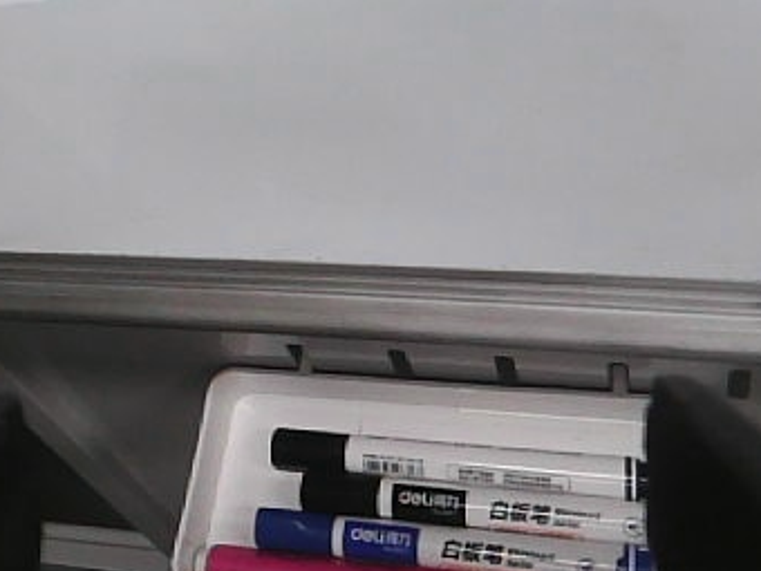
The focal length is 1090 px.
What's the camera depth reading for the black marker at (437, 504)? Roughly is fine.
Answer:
Roughly 407 mm.
